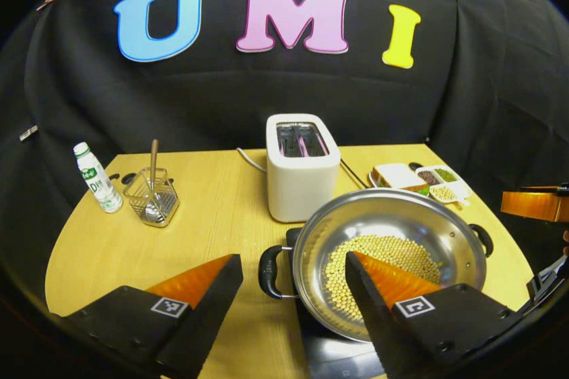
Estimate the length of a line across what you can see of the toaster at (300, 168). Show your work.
Real span ≈ 11.6 cm
Edge pixels: (266, 167), (338, 170)
Apparent span = sqrt((338 - 266)^2 + (170 - 167)^2) = 72 px
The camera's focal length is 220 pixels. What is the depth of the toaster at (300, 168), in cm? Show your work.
Distance from the camera = focal length * real span / apparent span = 220 * 11.6 / 72 = 35.4 cm
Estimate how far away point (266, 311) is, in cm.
24.5
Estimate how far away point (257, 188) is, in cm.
51.2
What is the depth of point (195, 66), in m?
0.572
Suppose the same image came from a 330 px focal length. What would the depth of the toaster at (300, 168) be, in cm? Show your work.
Distance from the camera = focal length * real span / apparent span = 330 * 11.6 / 72 = 53.2 cm
